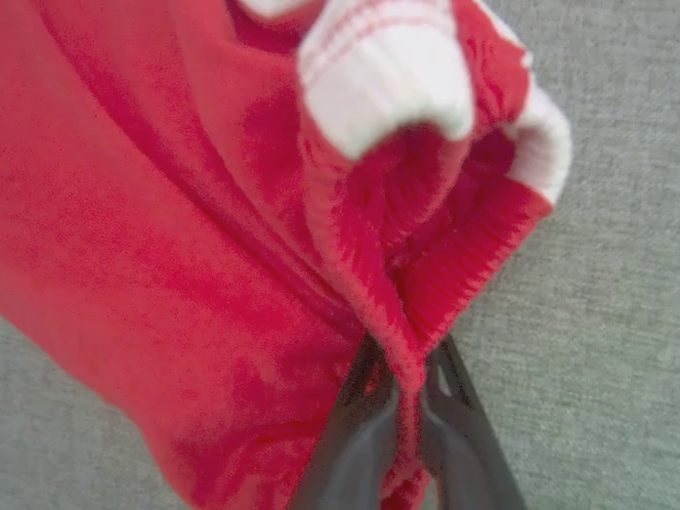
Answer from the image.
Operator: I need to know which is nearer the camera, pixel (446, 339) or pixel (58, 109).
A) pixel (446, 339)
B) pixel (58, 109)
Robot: A
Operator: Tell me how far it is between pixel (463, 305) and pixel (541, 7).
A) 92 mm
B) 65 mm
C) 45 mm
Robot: B
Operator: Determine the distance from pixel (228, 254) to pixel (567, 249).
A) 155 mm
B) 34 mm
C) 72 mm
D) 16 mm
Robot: C
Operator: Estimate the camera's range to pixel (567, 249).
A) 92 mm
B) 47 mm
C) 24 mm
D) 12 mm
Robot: A
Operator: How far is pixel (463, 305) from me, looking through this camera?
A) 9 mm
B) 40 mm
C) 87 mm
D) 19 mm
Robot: C
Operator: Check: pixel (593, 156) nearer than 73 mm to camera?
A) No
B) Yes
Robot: A
